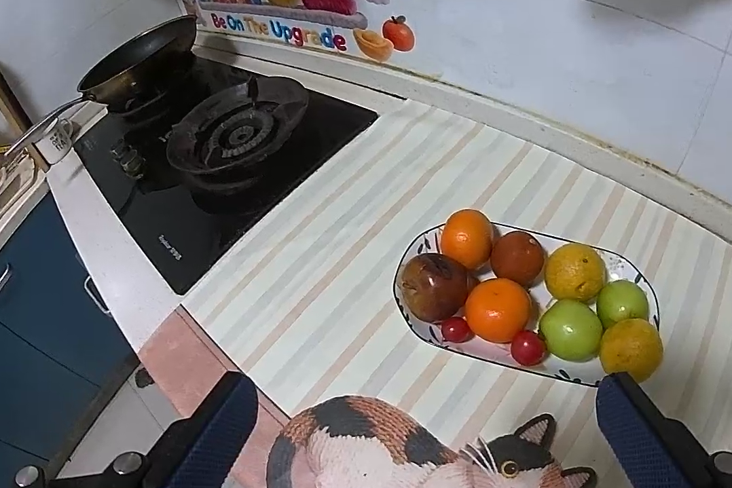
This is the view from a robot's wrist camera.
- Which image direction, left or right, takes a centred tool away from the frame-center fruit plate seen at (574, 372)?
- Left.
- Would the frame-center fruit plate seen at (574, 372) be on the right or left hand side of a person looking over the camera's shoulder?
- Right.
